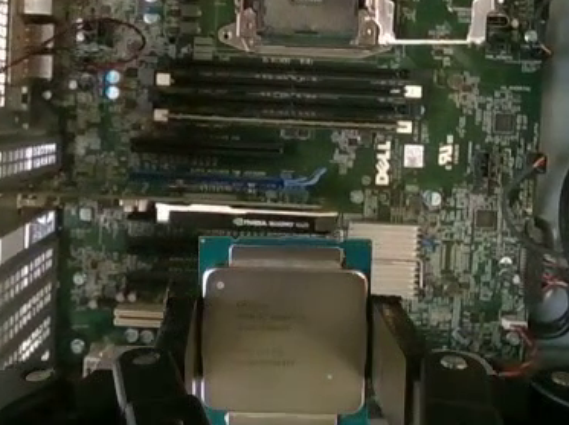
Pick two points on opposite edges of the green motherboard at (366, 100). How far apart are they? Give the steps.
Physical size ~ 29.2 cm
Endpoints: (51, 97), (538, 103)
Size in the image = sqrt((538 - 51)**2 + (103 - 97)**2) = 487 px
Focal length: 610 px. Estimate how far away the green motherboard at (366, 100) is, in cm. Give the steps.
Depth = focal length * physical size / size in the image = 610 * 29.2 / 487 = 36.6 cm
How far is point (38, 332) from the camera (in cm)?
33.6
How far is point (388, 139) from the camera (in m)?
0.36
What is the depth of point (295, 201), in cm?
36.1
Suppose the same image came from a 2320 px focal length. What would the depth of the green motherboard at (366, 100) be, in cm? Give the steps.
Depth = focal length * physical size / size in the image = 2320 * 29.2 / 487 = 139.1 cm
